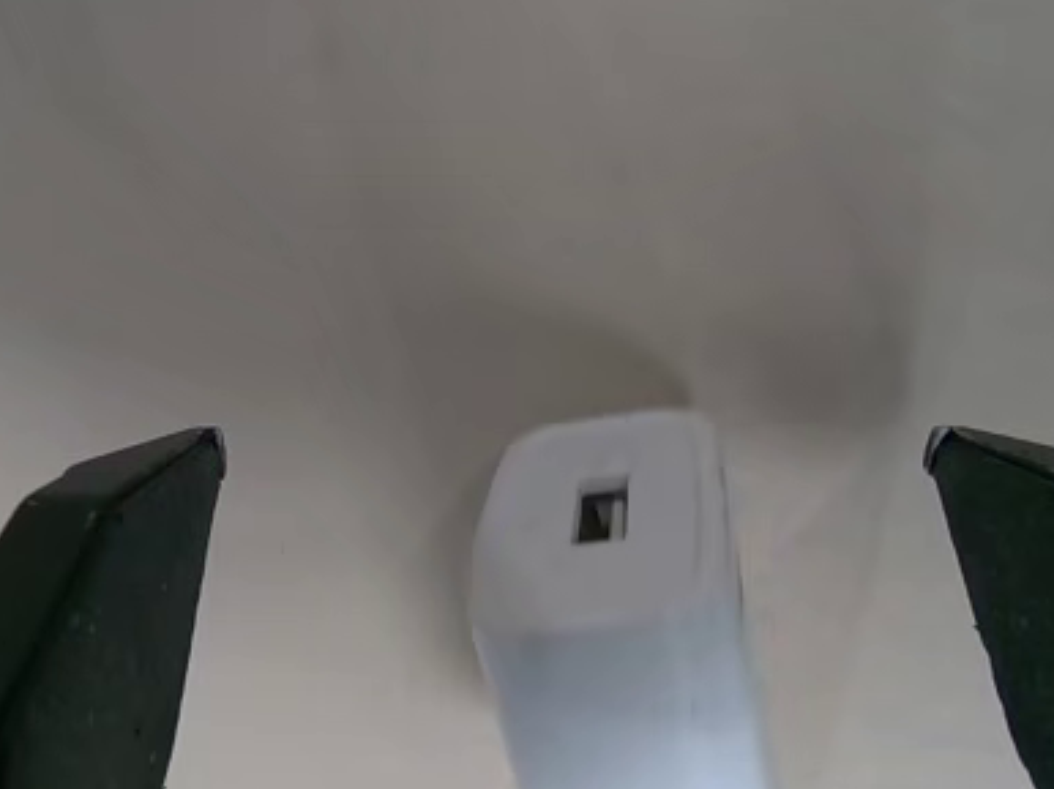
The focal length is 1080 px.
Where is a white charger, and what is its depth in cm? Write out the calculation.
Pixel: (621, 711)
Edge pixels: (507, 741), (757, 700)
Size in the image = √((757 − 507)² + (741 − 700)²) = 253 px
True size ≈ 2.4 cm
Depth = focal length × true size ÷ size in the image = 1080 × 2.4 ÷ 253 = 10.2 cm
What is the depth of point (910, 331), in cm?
11.3
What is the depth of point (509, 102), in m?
0.11
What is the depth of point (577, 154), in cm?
11.1
